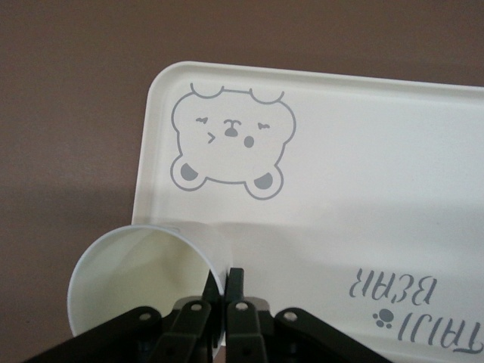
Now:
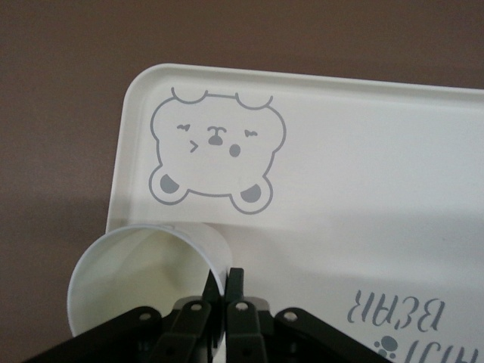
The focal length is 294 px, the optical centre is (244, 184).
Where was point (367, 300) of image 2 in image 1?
[368, 277]
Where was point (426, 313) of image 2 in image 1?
[420, 289]
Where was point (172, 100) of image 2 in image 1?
[191, 95]
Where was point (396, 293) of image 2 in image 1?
[394, 271]
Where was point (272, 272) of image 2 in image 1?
[282, 252]
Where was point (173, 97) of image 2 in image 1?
[192, 92]
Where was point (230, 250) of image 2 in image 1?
[244, 232]
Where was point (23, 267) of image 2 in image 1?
[57, 246]
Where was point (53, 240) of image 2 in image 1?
[83, 222]
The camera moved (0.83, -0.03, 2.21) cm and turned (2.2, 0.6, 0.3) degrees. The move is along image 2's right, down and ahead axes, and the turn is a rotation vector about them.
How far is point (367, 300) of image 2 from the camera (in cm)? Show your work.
Same point in image 1: (368, 277)
Lens distortion: small
With the camera's turn undone = (368, 277) rotated by (-2.2, -0.6, -0.3) degrees = (366, 288)
Shift in y = 288 - 300 = -12 px
Pixels from centre = 288 - 184 = 104 px
Depth = (focal length · move down - pixels from centre · move ahead) / shift = (294 · (-0.03) - 104 · 2.21) / (-12) = (-8.82 - 229.84) / (-12) = -238.66 / (-12) = 19.9 cm
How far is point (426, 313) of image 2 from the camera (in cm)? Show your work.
Same point in image 1: (420, 289)
Lens distortion: small
With the camera's turn undone = (420, 289) rotated by (-2.2, -0.6, -0.3) degrees = (419, 300)
Shift in y = 300 - 313 = -13 px
Pixels from centre = 300 - 184 = 116 px
Depth = (focal length · move down - pixels from centre · move ahead) / shift = (294 · (-0.03) - 116 · 2.21) / (-13) = (-8.82 - 256.36) / (-13) = -265.18 / (-13) = 20.4 cm
